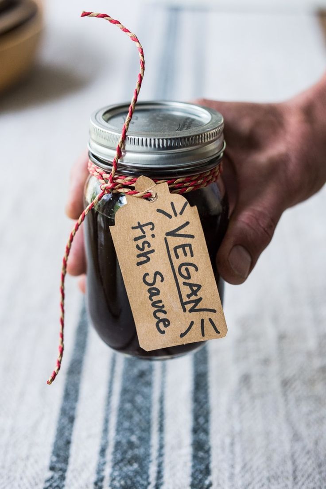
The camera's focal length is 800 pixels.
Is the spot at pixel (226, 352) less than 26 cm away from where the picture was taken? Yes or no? No.
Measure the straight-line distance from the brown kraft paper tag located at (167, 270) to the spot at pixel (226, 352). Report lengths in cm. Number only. 15.9
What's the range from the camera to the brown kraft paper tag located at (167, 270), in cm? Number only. 40.7
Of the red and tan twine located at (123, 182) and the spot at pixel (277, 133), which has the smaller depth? red and tan twine located at (123, 182)
